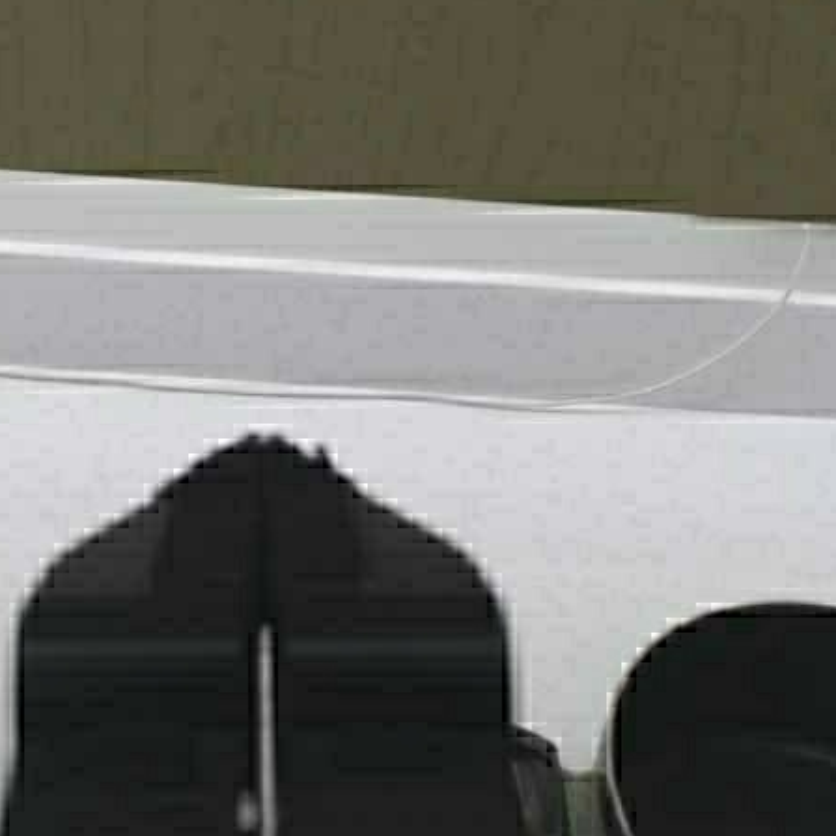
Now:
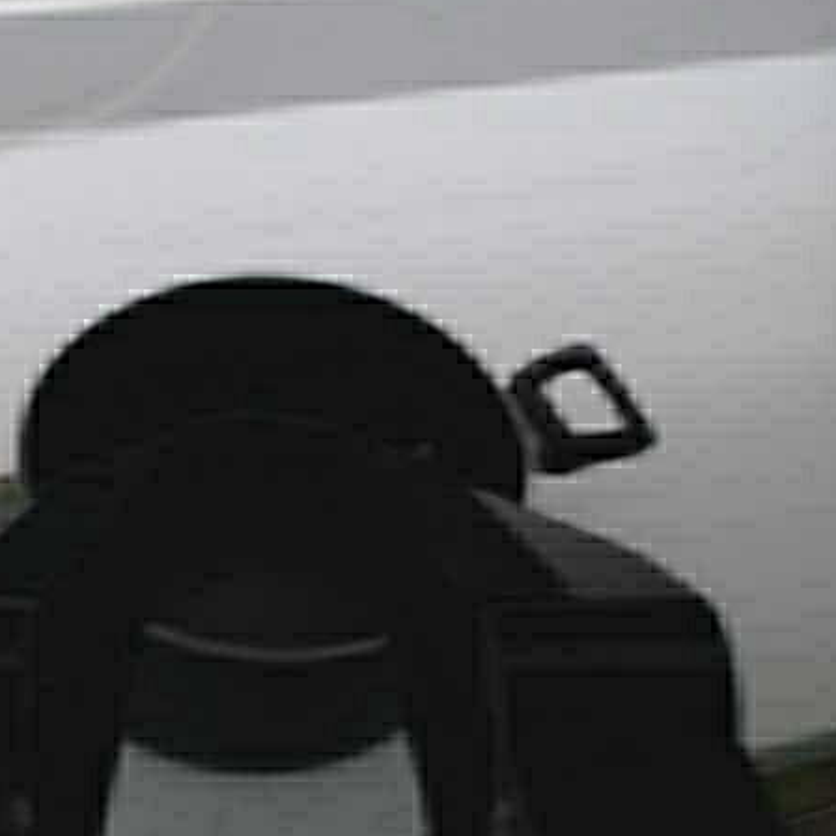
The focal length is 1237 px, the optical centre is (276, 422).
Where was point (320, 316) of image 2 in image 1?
out of view
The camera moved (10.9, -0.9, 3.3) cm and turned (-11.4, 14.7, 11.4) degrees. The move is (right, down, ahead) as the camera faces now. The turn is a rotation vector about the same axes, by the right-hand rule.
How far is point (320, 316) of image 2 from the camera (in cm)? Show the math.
Same point in image 1: out of view, so can't triangulate
Depth by eye ≈ 57.4 cm
